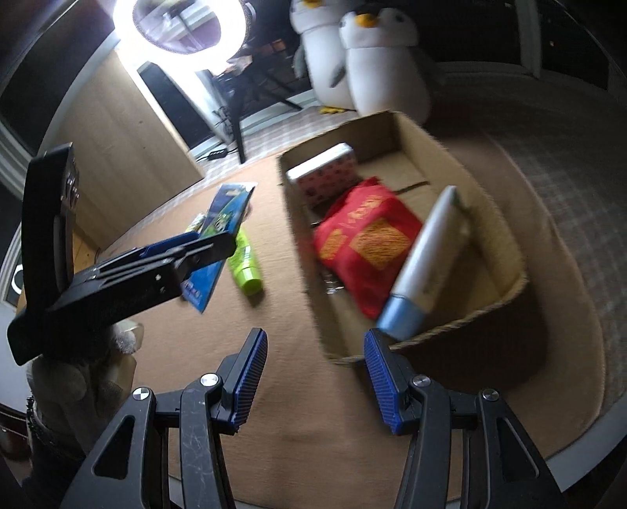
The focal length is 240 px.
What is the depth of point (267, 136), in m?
0.459
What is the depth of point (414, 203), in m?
0.252
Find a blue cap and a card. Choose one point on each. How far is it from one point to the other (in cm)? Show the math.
Blue cap: pixel (400, 318), depth ~ 16.8 cm
Card: pixel (225, 211), depth ~ 18.2 cm
Gap in the image plane ~ 15.9 cm
Depth gap = 18.2 - 16.8 = 1.4 cm
Straight-line distance = sqrt(gap in the image plane**2 + depth gap**2) = sqrt(15.9**2 + 1.4**2) = 16.0 cm
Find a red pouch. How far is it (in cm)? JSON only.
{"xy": [364, 243], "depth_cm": 19.6}
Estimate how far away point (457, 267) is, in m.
0.203
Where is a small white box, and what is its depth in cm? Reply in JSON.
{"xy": [325, 176], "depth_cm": 25.9}
